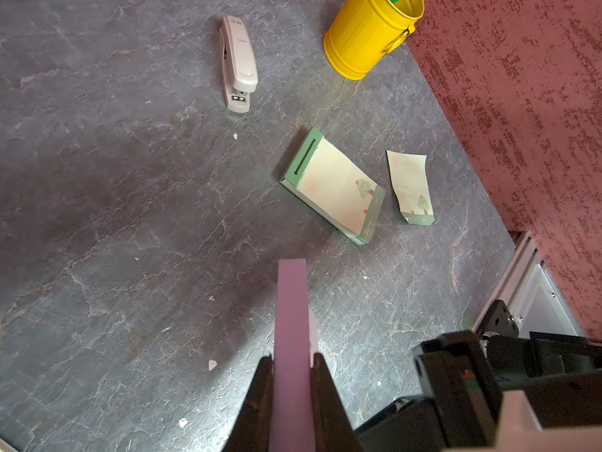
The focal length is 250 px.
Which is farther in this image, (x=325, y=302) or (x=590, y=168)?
(x=590, y=168)

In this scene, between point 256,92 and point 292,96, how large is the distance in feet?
0.18

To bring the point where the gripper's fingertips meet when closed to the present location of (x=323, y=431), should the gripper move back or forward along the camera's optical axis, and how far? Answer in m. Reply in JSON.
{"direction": "back", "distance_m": 0.034}

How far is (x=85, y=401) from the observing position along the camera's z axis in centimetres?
20.0

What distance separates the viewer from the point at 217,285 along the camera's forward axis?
0.27m

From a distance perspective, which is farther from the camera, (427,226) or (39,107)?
(427,226)

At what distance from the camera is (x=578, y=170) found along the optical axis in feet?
1.62

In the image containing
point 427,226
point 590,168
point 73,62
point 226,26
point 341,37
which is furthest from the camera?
point 590,168

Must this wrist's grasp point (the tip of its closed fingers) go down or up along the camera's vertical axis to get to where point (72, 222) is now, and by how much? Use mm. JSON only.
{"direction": "up", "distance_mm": 53}

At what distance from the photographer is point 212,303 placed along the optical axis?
0.26 metres

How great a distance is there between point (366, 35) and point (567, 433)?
1.390ft

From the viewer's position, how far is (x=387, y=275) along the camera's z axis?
38.0 cm

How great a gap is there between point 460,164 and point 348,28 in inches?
13.37

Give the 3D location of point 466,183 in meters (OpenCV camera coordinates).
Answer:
(0.335, -0.081, 0.530)

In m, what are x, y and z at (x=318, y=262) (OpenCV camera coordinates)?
(0.022, 0.044, 0.331)

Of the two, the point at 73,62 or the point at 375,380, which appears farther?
the point at 375,380

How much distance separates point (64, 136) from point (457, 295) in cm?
56.6

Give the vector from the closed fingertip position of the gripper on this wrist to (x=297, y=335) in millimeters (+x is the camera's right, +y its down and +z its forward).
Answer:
(2, -10, 3)

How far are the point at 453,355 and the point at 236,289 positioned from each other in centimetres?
20.8

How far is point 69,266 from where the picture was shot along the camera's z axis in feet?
0.70

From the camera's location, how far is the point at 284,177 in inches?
12.33

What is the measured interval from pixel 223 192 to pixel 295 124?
0.14 m

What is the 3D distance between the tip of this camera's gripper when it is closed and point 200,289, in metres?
0.19

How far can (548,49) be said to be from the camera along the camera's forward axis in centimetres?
44.9

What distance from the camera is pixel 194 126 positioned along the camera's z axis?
290 millimetres

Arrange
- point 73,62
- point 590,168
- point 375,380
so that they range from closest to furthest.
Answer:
point 73,62 → point 375,380 → point 590,168

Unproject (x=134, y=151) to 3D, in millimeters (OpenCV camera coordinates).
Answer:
(-172, -72, 255)
